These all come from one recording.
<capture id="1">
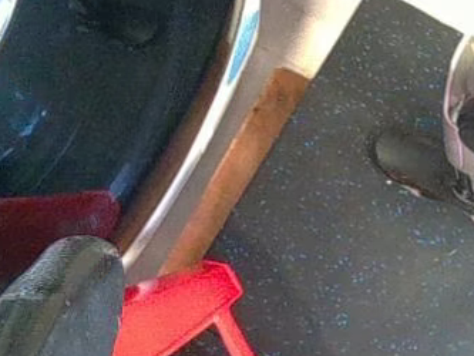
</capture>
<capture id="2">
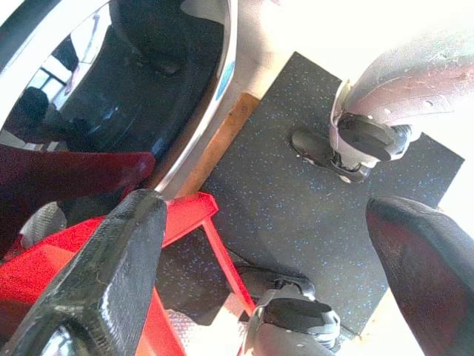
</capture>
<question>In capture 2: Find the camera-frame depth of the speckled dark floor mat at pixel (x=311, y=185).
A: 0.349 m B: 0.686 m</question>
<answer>B</answer>
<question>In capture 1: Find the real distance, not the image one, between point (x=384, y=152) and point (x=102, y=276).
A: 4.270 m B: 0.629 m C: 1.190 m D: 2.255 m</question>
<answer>B</answer>
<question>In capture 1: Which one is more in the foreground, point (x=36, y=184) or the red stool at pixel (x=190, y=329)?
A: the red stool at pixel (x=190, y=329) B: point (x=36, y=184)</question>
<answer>A</answer>
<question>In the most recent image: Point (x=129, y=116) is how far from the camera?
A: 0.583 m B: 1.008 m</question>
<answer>A</answer>
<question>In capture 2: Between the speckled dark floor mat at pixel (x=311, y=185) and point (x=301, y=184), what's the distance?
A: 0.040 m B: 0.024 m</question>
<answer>B</answer>
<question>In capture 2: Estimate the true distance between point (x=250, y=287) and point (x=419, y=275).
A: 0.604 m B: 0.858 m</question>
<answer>A</answer>
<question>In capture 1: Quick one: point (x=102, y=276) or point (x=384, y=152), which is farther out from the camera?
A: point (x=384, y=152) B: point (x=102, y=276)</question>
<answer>A</answer>
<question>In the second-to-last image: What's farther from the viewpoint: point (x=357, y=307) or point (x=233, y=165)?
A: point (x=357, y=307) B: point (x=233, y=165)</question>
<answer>B</answer>
